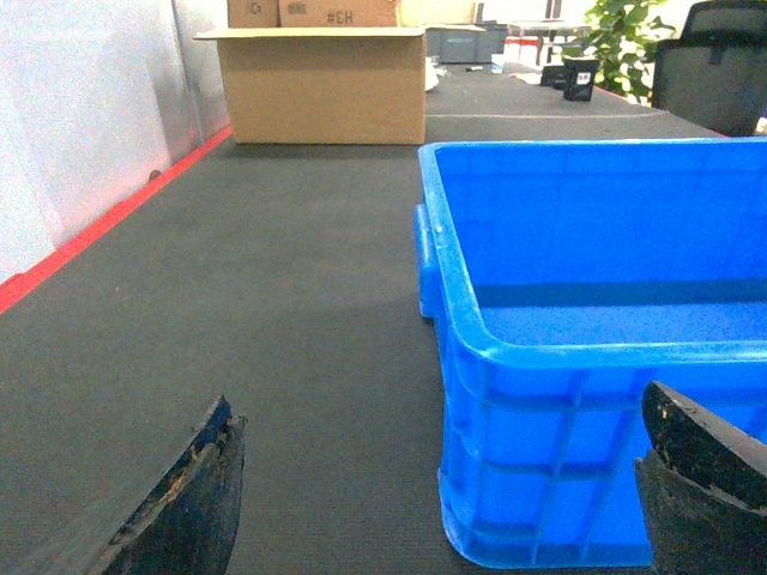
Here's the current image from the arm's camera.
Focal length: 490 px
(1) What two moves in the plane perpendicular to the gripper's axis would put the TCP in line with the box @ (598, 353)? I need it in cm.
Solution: It's 7.6 centimeters right and 5.1 centimeters down.
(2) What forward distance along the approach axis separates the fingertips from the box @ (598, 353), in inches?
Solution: Roughly 3.4 inches.
